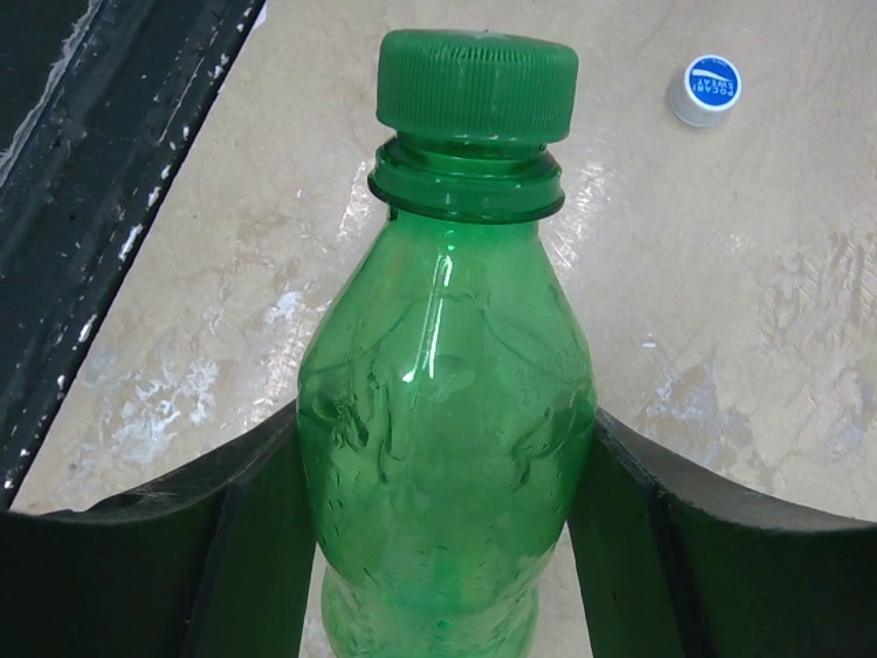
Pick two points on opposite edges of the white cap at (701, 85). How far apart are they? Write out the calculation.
Actual size ≈ 2.8 cm
Edges: (686, 70), (726, 111)
Size in the image = √((726 − 686)² + (111 − 70)²) = 57 px
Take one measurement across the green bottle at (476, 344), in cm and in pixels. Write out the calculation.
Actual size ≈ 5.4 cm
Edges: (311, 344), (585, 344)
Size in the image = 585 − 311 = 274 px
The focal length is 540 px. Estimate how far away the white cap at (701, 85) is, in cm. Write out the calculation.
Depth = focal length × actual size / size in the image = 540 × 2.8 / 57 = 26.5 cm
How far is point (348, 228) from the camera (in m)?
0.253
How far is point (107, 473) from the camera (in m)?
0.234
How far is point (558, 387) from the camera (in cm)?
10.0
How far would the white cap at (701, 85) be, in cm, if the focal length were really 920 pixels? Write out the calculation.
Depth = focal length × actual size / size in the image = 920 × 2.8 / 57 = 45.2 cm
